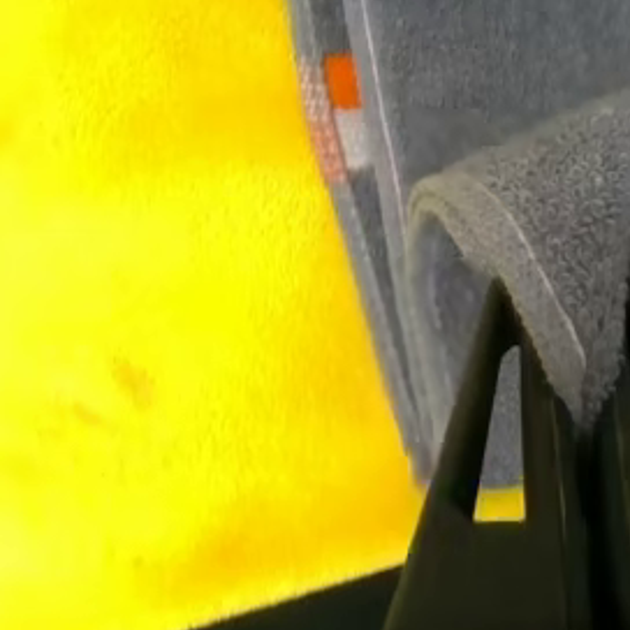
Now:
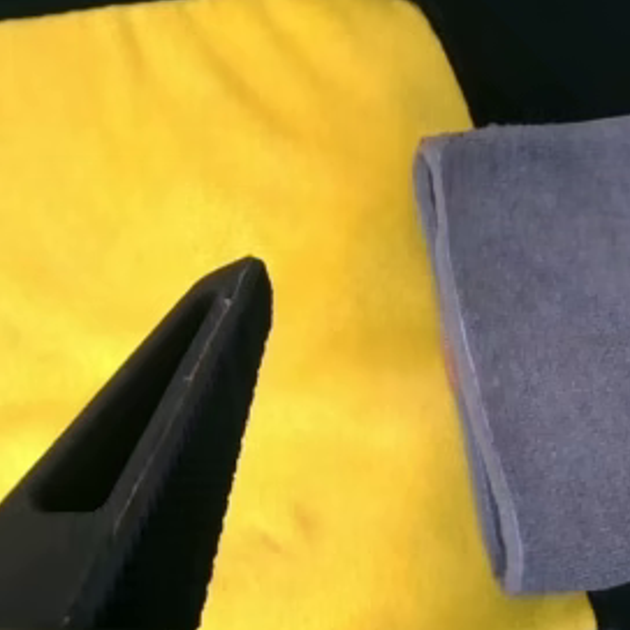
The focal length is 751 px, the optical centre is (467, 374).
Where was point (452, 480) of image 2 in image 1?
[339, 315]
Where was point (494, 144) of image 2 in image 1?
out of view
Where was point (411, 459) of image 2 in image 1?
[277, 288]
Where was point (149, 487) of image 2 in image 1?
on the gripper
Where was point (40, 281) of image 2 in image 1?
out of view
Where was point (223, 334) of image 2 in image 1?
on the gripper
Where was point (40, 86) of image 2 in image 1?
out of view
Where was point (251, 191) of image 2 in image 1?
out of view
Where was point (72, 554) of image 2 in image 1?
on the gripper
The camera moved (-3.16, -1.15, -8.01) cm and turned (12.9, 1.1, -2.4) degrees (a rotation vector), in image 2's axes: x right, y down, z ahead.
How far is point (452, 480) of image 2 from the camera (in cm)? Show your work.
In image 1: (339, 315)
Lens distortion: small
Corrected for the turn = (339, 315) rotated by (-12.9, -1.1, 2.4) degrees = (322, 479)
Disparity in x = 322 - 452 = -130 px
Pixels from centre = 322 - 467 = -145 px
Depth = (focal length * move right - pixels from centre * move ahead) / disparity = (751 * (-3.16) - (-145) * (-8.01)) / (-130) = (-2373.16 - 1161.45) / (-130) = -3534.61 / (-130) = 27.2 cm
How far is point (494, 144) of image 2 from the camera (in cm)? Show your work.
In image 1: out of view, so can't triangulate
Depth by eye ~ 29.2 cm
